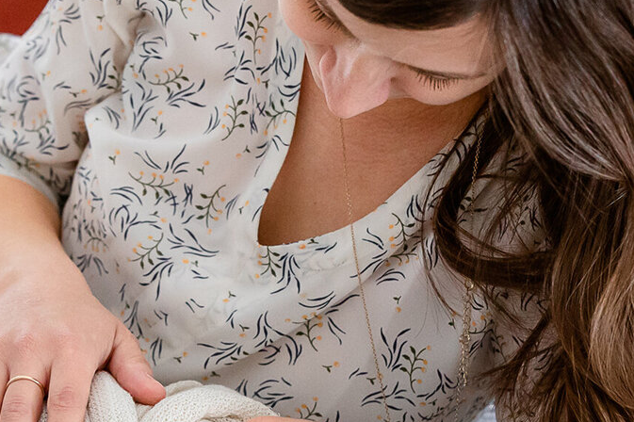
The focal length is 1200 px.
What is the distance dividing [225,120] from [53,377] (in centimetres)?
28

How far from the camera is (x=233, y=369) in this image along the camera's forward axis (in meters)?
1.09

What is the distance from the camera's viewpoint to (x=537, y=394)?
3.17 ft

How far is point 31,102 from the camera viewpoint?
1183mm

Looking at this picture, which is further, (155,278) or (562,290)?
(155,278)

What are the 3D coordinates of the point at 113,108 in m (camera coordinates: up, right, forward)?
(0.10, -0.20, 1.15)

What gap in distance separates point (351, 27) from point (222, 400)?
0.39 metres

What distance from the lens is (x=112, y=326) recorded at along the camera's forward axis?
99cm

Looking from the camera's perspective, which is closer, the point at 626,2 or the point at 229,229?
the point at 626,2

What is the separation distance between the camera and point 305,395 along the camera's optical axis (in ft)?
3.54

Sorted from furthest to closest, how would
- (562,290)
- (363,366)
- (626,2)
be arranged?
1. (363,366)
2. (562,290)
3. (626,2)

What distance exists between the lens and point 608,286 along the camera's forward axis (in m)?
0.86

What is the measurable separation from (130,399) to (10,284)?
0.16 metres

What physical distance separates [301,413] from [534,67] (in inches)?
18.5

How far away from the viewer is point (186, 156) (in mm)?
1080

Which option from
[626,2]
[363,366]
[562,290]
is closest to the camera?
[626,2]

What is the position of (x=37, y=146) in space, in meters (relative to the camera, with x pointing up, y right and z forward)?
(0.06, -0.28, 1.18)

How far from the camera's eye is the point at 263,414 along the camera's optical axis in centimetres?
103

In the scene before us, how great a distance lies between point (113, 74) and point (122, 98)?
0.08 ft

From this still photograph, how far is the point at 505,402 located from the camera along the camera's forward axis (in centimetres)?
102

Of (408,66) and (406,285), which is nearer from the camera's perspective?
(408,66)

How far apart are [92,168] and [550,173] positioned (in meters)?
0.45

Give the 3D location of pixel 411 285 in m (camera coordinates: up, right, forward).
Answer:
(-0.06, 0.08, 1.02)
